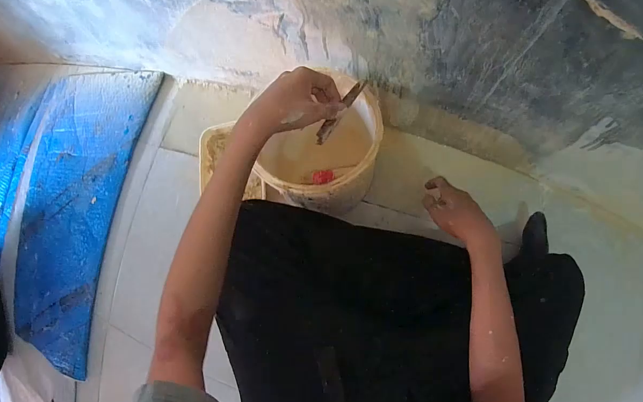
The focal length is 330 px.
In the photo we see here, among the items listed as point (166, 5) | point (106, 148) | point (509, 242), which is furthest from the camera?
point (106, 148)

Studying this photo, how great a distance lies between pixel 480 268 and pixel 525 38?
0.27m

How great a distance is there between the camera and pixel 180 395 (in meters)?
0.19

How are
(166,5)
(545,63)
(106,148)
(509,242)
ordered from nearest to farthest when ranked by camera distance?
(545,63) < (166,5) < (509,242) < (106,148)

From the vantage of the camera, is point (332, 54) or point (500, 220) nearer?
point (332, 54)

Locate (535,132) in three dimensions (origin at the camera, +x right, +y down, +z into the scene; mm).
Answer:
(328, -110, 427)

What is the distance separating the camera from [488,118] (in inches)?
17.80

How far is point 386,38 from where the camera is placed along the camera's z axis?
384 millimetres

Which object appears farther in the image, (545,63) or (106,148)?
(106,148)

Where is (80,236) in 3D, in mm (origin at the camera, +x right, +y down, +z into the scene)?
(-547, 72, 600)

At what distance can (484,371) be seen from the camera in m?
0.31

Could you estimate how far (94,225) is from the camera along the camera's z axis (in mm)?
603

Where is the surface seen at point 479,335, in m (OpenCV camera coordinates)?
(0.188, 0.161, 0.341)

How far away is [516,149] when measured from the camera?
1.631 feet

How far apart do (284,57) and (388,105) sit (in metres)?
0.19

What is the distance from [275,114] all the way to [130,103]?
0.54 metres

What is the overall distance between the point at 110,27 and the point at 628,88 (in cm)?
88.9

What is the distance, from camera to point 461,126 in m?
0.52

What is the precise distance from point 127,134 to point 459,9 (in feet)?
2.24

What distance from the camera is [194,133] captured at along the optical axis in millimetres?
645

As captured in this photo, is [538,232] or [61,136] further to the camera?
[61,136]

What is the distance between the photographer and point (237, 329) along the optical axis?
1.324 ft

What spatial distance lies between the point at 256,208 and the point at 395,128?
0.976 feet
